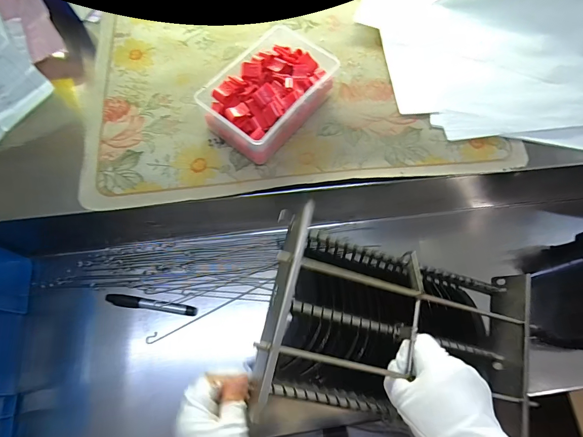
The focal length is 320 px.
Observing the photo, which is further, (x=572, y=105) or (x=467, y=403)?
(x=572, y=105)

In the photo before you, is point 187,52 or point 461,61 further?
point 461,61

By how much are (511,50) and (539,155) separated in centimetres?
20.3

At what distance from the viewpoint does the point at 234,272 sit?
0.529 m

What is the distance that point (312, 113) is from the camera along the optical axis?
0.463 metres

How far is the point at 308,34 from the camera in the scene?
1.759 feet

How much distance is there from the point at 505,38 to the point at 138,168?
2.041ft

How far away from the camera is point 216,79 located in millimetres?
426

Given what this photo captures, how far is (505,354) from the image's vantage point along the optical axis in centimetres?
40.4

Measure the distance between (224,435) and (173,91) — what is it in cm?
44.3

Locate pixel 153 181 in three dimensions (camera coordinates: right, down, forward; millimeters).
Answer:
(-182, -49, 427)

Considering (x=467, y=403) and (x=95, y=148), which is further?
(x=95, y=148)

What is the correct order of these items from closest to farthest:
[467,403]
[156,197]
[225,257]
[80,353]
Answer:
[467,403], [156,197], [225,257], [80,353]

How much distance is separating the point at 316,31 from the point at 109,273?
1.723 ft

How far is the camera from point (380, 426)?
0.439 metres

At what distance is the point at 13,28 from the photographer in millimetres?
493

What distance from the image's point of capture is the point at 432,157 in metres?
0.452

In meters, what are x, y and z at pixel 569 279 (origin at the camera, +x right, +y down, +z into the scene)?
(0.447, 0.097, 0.519)

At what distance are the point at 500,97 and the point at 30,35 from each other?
74.0cm

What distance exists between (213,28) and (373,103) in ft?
0.968

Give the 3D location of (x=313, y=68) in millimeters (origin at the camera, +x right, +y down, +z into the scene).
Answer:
(32, -212, 457)

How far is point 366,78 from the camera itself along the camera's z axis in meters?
0.501

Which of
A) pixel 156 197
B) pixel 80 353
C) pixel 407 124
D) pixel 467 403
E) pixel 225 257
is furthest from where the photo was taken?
pixel 80 353
